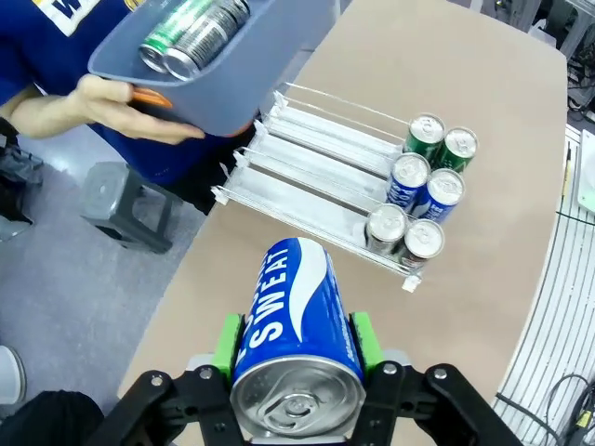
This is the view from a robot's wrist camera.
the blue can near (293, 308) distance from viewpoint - 12.4 cm
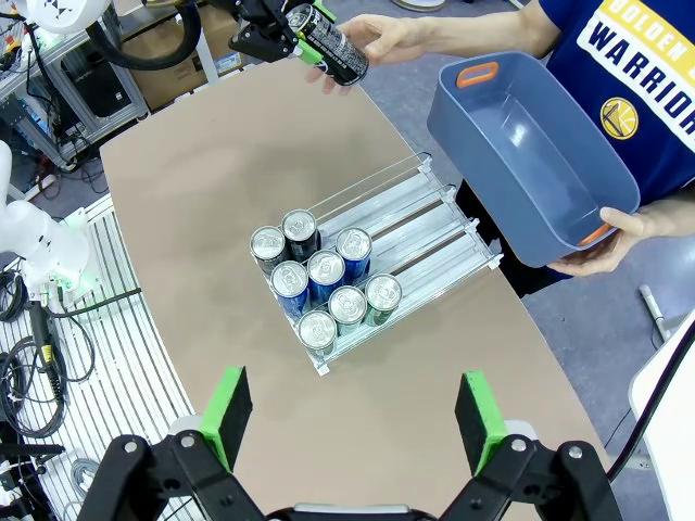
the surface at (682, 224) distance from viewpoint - 40.9 cm
